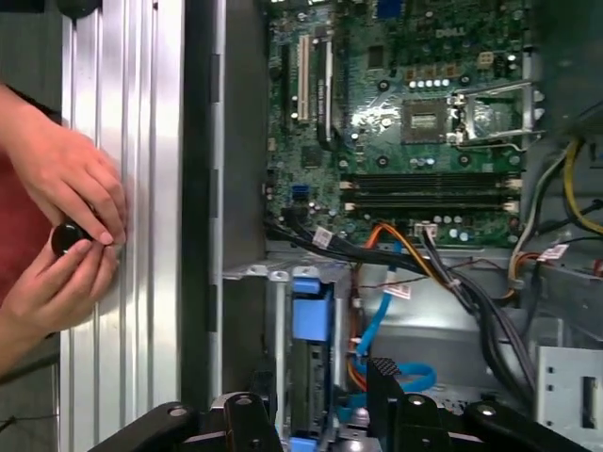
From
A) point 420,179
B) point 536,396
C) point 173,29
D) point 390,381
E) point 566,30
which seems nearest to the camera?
point 390,381

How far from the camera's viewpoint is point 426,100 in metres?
0.356

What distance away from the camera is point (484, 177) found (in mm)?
341

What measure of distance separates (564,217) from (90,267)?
484mm

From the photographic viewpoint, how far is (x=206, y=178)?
9.59 inches

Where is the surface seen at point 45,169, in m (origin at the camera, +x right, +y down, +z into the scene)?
(-0.282, -0.068, 0.412)

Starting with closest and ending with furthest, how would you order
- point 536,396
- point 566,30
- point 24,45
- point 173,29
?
1. point 536,396
2. point 566,30
3. point 173,29
4. point 24,45

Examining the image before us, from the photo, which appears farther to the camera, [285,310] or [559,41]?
[559,41]

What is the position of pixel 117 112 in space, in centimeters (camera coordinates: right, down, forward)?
(-22.9, -14.8, 46.7)

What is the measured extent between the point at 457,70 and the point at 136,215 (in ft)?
1.283

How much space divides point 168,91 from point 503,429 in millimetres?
466

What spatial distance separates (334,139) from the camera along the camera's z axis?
1.085ft

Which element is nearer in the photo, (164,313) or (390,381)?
(390,381)

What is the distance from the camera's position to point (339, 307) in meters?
0.250

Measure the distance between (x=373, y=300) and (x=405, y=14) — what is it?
286mm

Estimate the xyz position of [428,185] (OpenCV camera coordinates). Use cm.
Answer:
(12.1, -4.2, 35.2)

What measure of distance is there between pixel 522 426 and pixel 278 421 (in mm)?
186

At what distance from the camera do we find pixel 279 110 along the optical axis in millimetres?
393

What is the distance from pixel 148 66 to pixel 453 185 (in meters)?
0.381

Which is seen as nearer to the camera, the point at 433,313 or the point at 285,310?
the point at 285,310

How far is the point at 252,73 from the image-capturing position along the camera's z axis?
335mm

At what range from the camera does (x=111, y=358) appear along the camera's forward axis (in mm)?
470

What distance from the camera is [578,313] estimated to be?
23.3 centimetres
